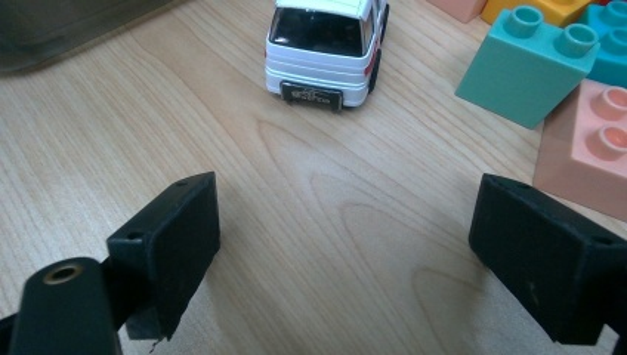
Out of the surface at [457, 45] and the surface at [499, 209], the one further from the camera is the surface at [457, 45].
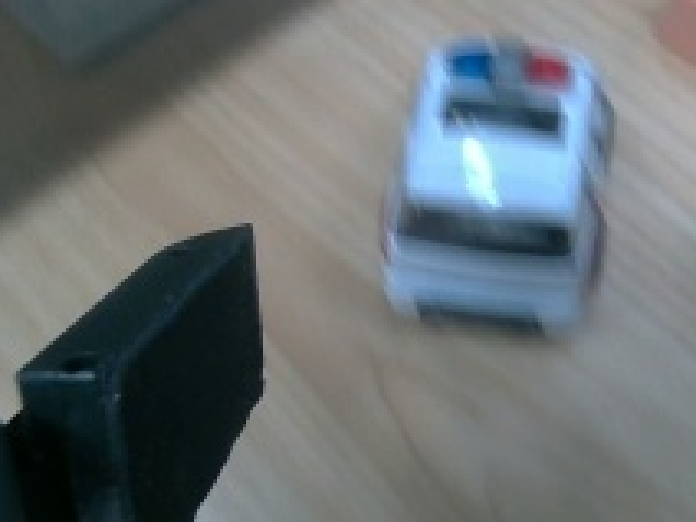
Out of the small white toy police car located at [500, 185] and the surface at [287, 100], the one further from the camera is the surface at [287, 100].
